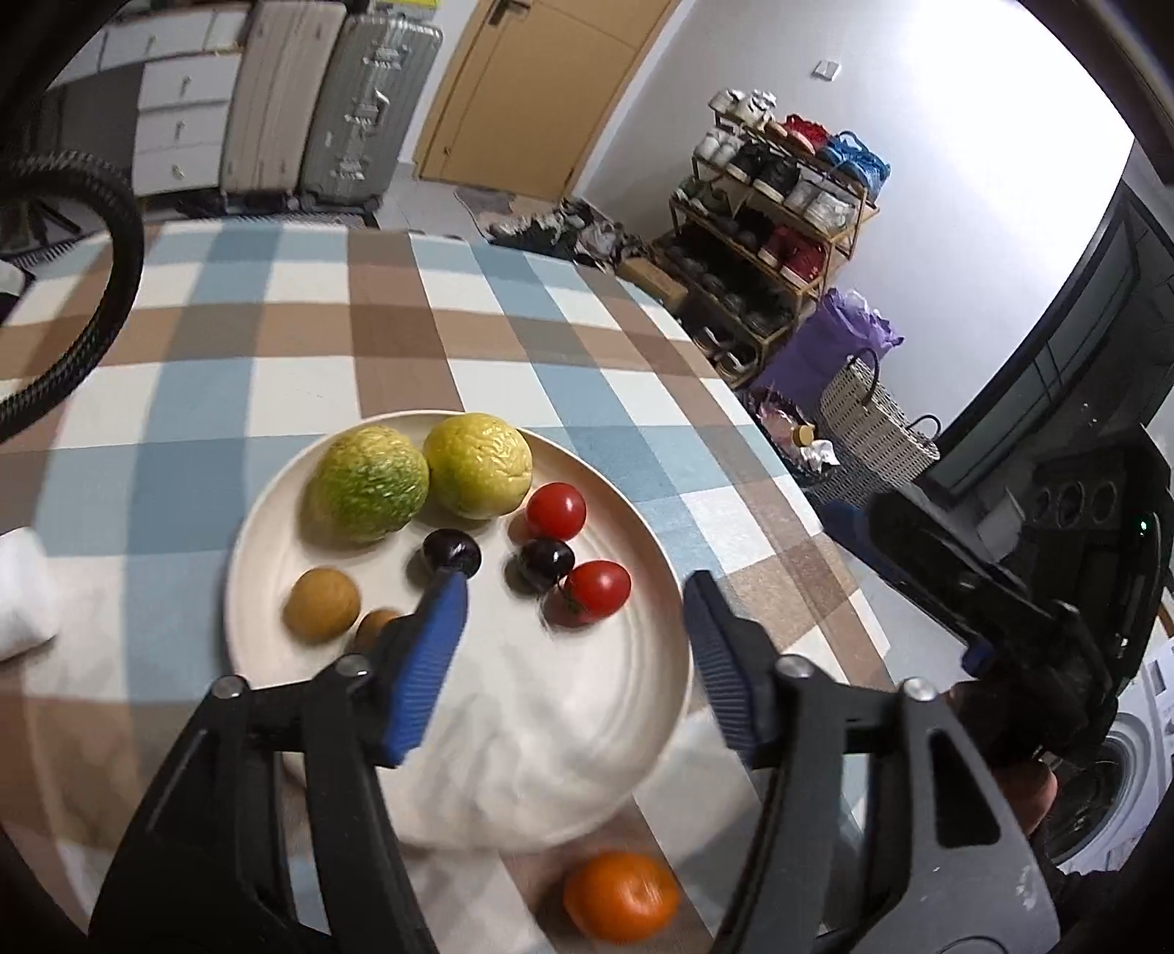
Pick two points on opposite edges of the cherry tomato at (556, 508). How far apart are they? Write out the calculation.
Physical size: about 2.7 cm
Edges: (552, 537), (560, 483)
Size in the image = sqrt((560 - 552)^2 + (537 - 483)^2) = 55 px
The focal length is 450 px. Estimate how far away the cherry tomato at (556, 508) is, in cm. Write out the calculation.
Depth = focal length * physical size / size in the image = 450 * 2.7 / 55 = 22.1 cm
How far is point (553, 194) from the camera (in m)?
2.391
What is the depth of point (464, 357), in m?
0.305
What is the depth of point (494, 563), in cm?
20.7
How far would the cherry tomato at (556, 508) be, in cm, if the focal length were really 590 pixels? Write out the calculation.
Depth = focal length * physical size / size in the image = 590 * 2.7 / 55 = 29.0 cm
